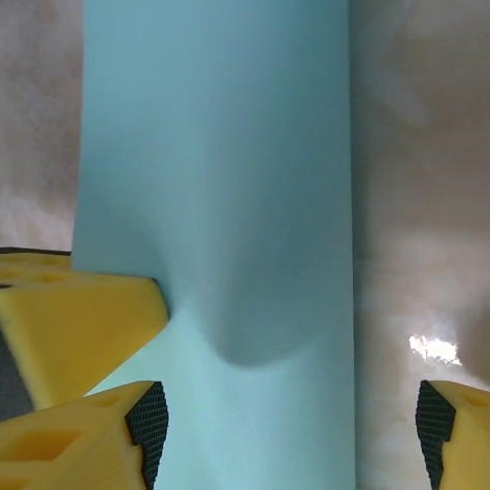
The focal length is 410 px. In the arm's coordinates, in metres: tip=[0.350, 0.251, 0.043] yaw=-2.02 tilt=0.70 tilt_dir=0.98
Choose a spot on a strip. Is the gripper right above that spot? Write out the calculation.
Strip: at (229, 201)
Where the gripper would land: (351, 350)
Gap right in the image ≈ -0.031 m
Gap up in the image ≈ 0.039 m
Image right, in the arm's axes = (cos(yaw), sin(yaw)) = (cos(-2.02), sin(-2.02)) = (-0.434, -0.901)
Image up, in the arm's axes = (-sin(yaw), cos(yaw)) = (0.901, -0.434)
Move = gap right × image right + gap up × image up = -0.031 × (-0.434, -0.901) + 0.039 × (0.901, -0.434) = (0.049, 0.011) m
Target = tip + move = (0.350, 0.251) + (0.049, 0.011) = (0.399, 0.262) m
Distance to move = √(0.049² + 0.011²) = 0.050 m
Lined up (within 0.02 m)? 0.050 ≥ 0.02, so no
